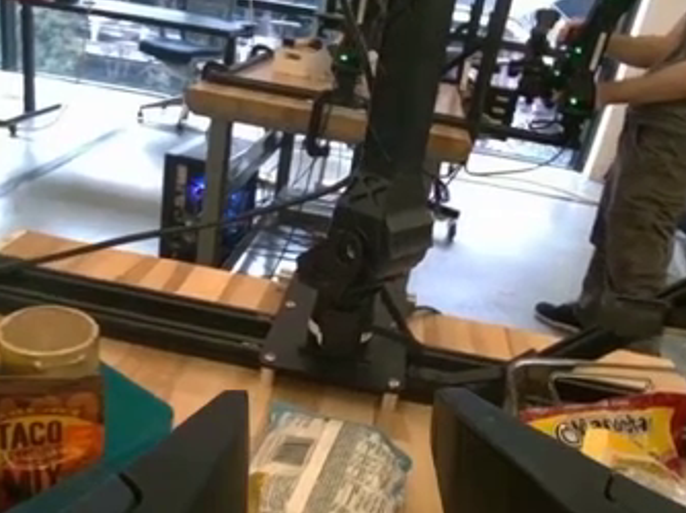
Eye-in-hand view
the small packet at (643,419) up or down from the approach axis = down
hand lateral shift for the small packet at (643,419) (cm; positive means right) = 23.5
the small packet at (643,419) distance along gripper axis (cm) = 31.0
